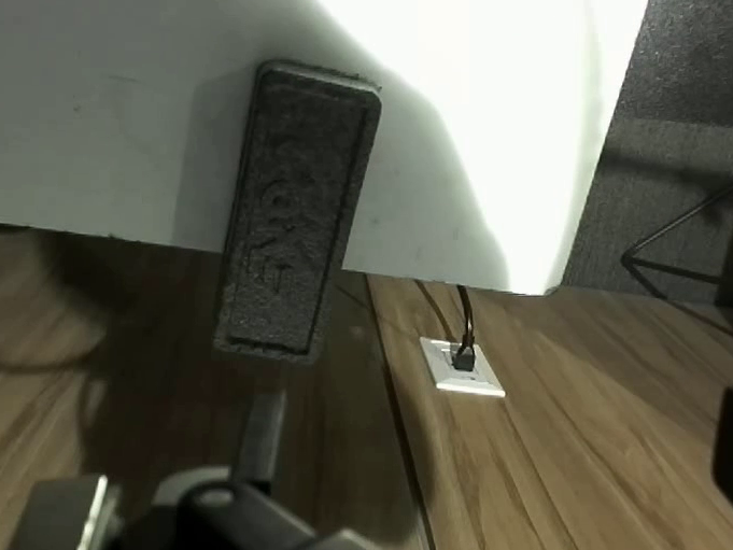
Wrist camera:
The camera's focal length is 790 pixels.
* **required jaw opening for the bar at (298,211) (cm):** 5.1
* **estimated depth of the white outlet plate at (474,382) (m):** 0.993
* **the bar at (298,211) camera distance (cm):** 34.1
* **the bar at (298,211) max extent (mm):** 132
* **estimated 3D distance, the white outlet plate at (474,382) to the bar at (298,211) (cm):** 68.2
